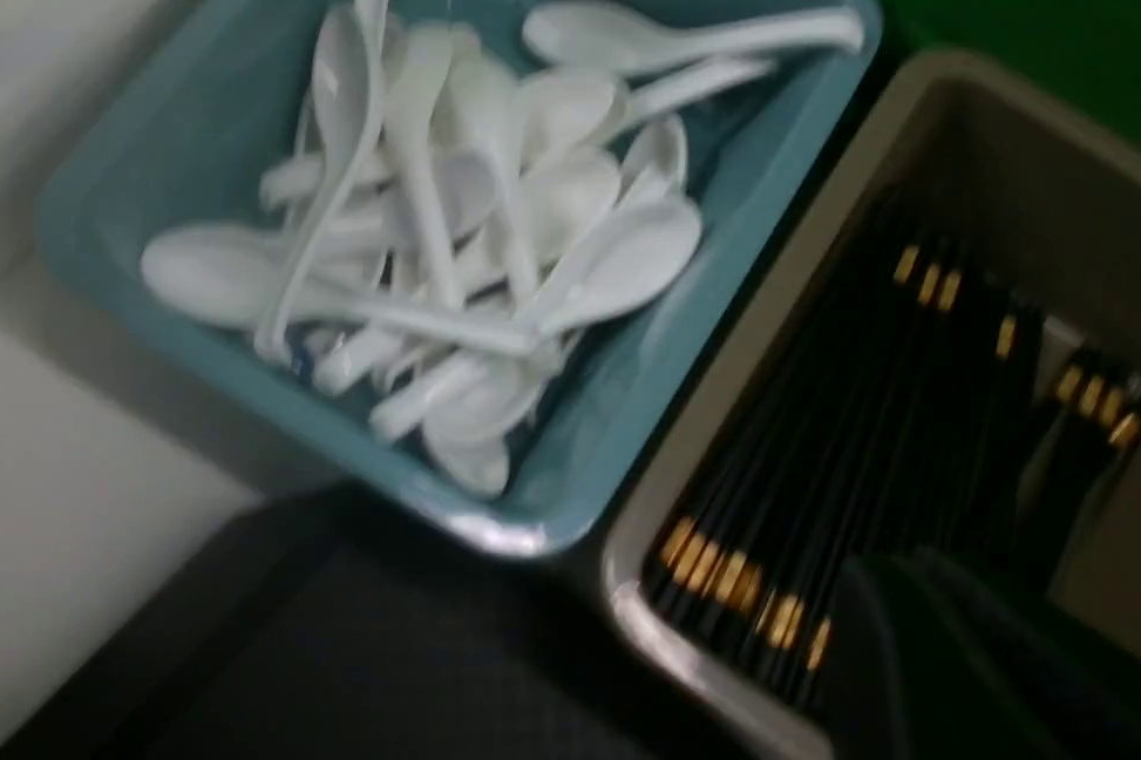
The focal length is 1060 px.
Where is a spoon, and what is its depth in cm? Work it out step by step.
Pixel: (582, 31)
Edges: (523, 33), (860, 46)
Size in the image = √((860 − 523)² + (46 − 33)²) = 337 px
Actual size ≈ 15.3 cm
Distance from the camera = focal length × actual size ÷ size in the image = 1060 × 15.3 ÷ 337 = 48.1 cm
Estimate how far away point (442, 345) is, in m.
0.45
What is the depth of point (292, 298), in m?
0.42
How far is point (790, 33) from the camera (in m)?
0.44
